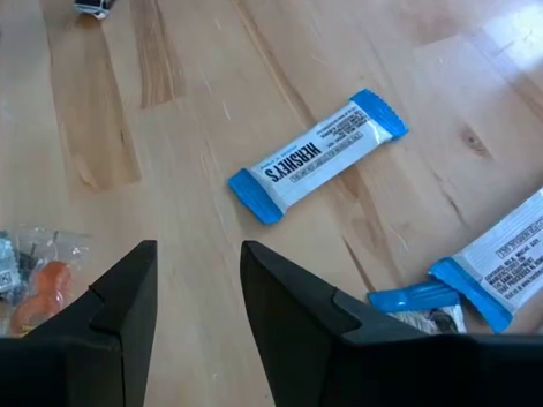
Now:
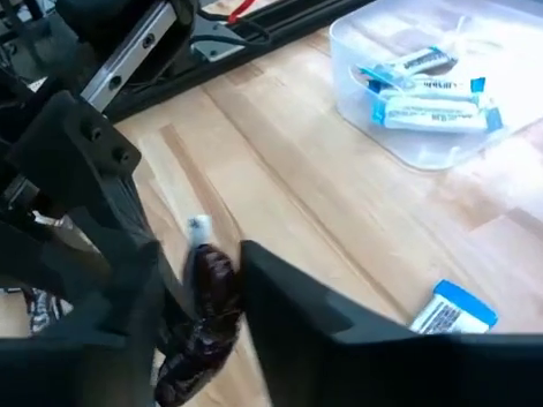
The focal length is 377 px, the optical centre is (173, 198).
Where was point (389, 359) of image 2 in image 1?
on the gripper
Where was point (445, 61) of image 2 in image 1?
out of view
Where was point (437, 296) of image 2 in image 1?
[351, 103]
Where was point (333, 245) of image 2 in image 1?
[261, 47]
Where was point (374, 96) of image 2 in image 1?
out of view
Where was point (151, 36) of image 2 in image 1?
out of view
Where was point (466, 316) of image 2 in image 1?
[370, 123]
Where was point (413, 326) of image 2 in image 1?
[313, 129]
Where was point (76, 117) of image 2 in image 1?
moved
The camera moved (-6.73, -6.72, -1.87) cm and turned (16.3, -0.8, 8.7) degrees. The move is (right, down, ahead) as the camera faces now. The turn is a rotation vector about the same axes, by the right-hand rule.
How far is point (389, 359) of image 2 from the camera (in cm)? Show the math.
In image 1: it moves with the camera, so can't triangulate
Depth by eye ≈ 4.7 cm
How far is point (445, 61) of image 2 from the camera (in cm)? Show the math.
In image 1: out of view, so can't triangulate
Depth by eye ≈ 36.1 cm
